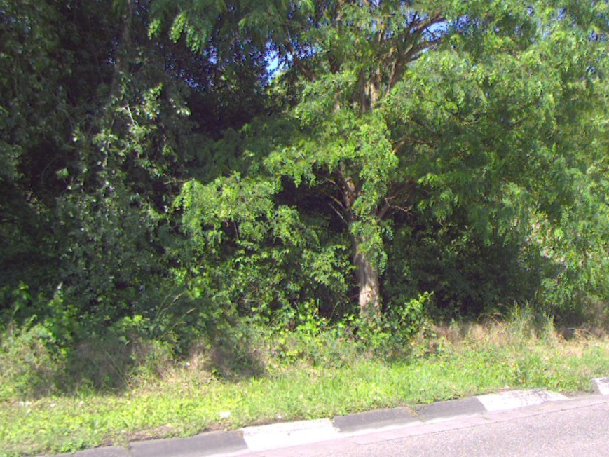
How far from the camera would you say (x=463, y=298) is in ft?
54.3

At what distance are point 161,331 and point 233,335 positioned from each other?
1.10 meters

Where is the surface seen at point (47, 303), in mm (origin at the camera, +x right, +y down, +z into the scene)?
(-3902, 1097, 10253)

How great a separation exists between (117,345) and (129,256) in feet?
9.21

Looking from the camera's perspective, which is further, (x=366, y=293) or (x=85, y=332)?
(x=366, y=293)

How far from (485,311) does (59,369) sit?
8.91m

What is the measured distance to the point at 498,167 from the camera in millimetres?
12786

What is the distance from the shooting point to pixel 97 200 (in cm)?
1050

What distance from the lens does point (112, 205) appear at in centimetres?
1049

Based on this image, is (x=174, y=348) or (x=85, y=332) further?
(x=174, y=348)

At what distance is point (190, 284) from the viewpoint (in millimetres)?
9994

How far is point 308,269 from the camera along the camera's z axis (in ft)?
40.3

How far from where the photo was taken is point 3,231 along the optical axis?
1155 centimetres

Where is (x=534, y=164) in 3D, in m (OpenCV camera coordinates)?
(3.95, -1.06, 12.13)

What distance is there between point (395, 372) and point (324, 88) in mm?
4181

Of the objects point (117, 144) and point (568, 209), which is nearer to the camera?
point (568, 209)

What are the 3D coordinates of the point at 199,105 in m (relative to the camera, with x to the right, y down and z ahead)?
(-2.66, -2.94, 17.24)

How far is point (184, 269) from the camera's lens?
12.1 m

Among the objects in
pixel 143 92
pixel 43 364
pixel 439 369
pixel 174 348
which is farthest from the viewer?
pixel 143 92

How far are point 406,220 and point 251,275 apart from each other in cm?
602

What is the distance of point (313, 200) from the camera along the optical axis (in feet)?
50.9

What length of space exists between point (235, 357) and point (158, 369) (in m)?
1.18

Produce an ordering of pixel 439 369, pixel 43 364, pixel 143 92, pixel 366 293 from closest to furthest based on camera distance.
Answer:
pixel 43 364 → pixel 439 369 → pixel 143 92 → pixel 366 293
